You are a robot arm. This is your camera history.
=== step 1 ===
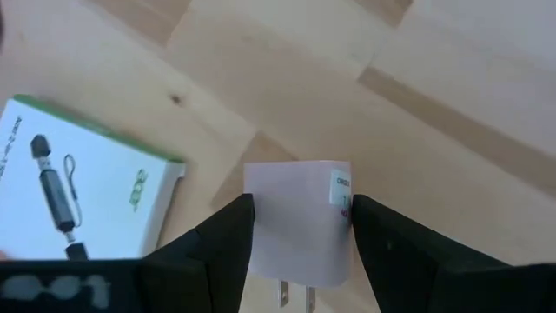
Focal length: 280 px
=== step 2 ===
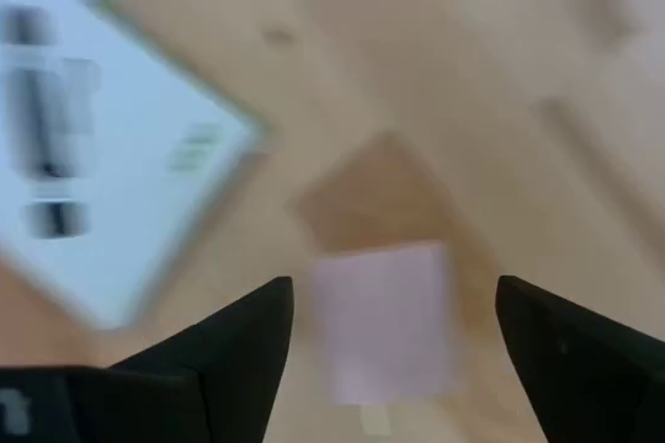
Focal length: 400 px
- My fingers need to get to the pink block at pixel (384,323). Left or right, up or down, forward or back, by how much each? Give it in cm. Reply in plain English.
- Looks like 0.2 cm left, 2.6 cm down and 2.6 cm forward.
